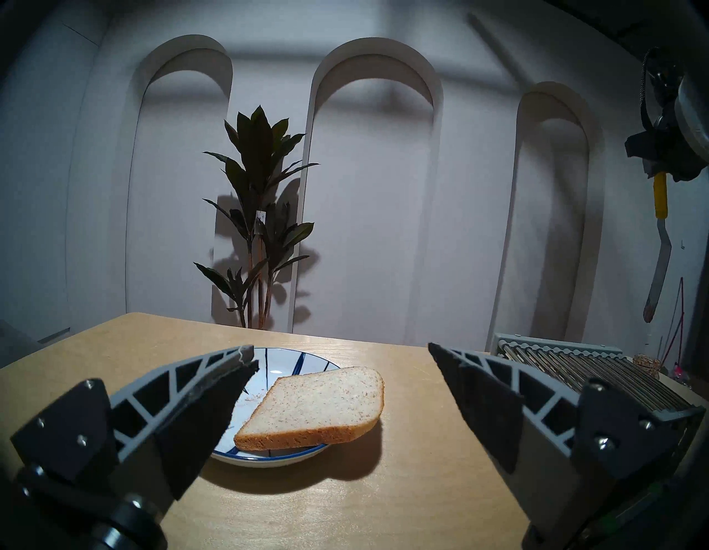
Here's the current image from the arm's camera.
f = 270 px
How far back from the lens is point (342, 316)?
I'd say 1.849 metres.
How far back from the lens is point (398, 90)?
I'd say 1.663 metres.
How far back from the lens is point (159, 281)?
I'd say 1.780 metres.
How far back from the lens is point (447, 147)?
I'd say 1.533 metres.
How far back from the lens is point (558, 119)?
I'd say 1.688 metres.
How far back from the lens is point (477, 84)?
I'd say 1.486 metres.
